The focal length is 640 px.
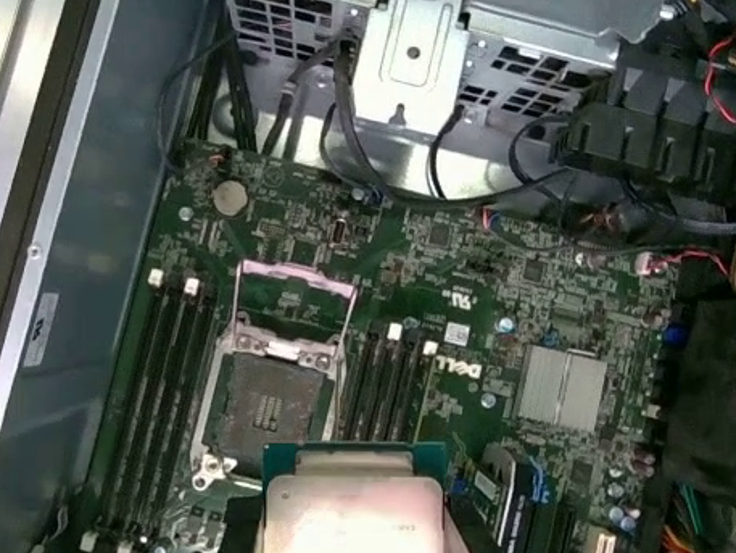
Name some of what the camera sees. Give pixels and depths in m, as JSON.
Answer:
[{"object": "empty cpu socket", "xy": [268, 399], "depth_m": 0.359}, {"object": "held cpu", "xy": [345, 544], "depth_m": 0.149}]

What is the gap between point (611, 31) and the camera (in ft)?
1.003

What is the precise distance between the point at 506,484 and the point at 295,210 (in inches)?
7.26

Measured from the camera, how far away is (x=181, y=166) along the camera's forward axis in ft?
1.194

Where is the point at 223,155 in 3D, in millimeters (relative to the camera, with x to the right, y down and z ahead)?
(-81, -68, 352)

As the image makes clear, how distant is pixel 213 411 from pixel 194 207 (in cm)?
11.8

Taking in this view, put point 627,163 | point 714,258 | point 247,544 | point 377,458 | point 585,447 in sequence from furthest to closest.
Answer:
point 585,447 > point 714,258 > point 627,163 > point 377,458 > point 247,544

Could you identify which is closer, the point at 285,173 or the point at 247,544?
the point at 247,544

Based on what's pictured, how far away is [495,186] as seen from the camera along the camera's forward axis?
396 millimetres

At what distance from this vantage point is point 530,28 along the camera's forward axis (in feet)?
1.002

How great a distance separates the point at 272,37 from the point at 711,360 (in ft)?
0.948

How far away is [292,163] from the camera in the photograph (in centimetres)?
37.2

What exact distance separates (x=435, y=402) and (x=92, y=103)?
24.3 cm

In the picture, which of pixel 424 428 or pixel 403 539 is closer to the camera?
pixel 403 539

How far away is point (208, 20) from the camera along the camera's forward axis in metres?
0.373

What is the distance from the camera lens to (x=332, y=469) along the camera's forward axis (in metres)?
0.163

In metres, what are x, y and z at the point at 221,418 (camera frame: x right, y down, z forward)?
(-0.083, 0.080, 0.356)

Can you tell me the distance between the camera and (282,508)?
0.488ft
